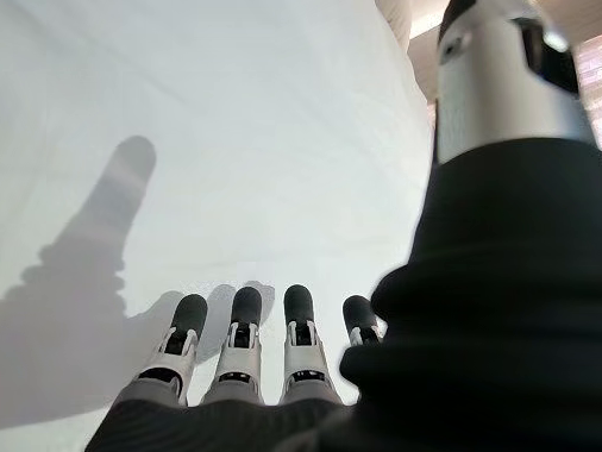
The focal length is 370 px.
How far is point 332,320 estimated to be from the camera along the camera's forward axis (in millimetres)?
281

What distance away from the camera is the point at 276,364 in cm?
23.3

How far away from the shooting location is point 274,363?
232 millimetres

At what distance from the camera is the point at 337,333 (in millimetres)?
280
